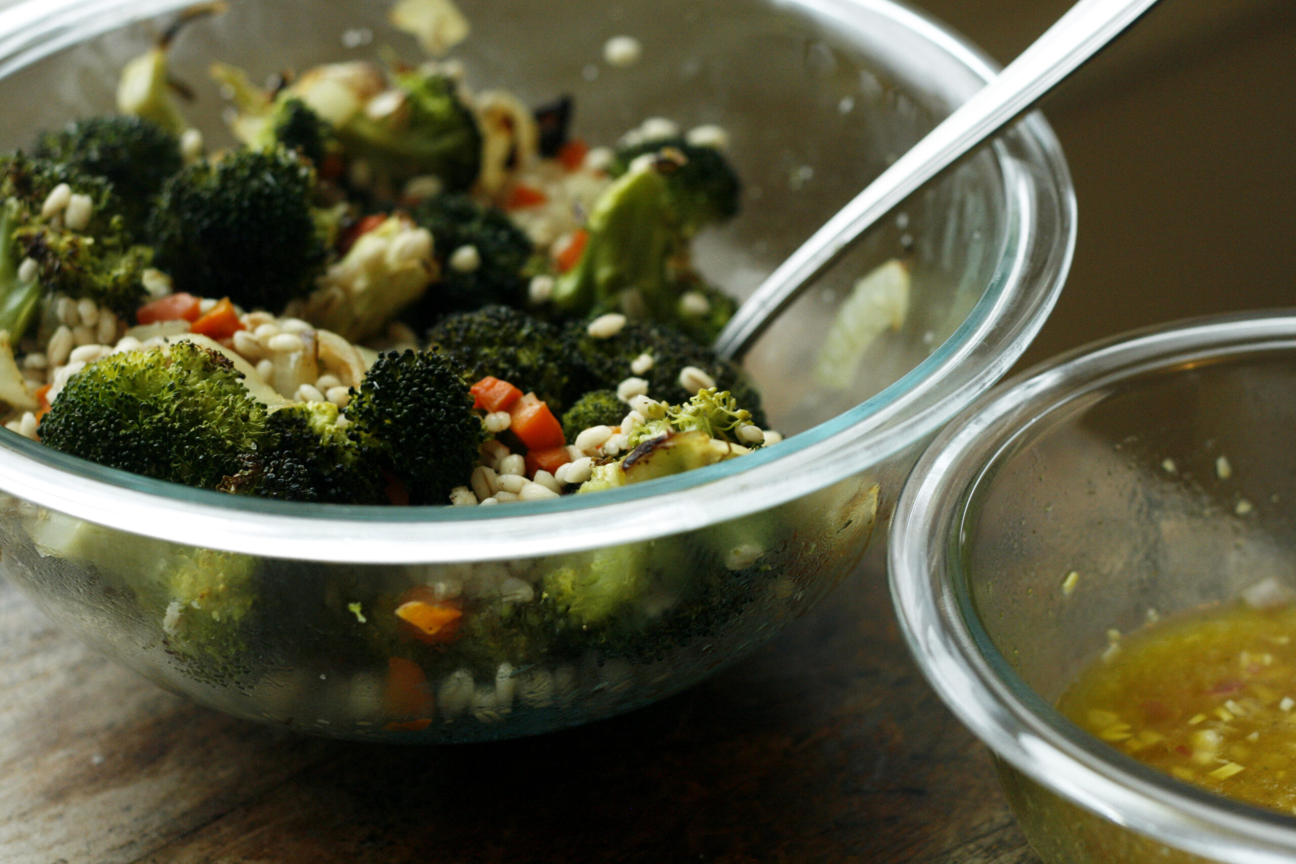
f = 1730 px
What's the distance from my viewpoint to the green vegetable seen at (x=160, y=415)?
Approximately 32.9 cm.

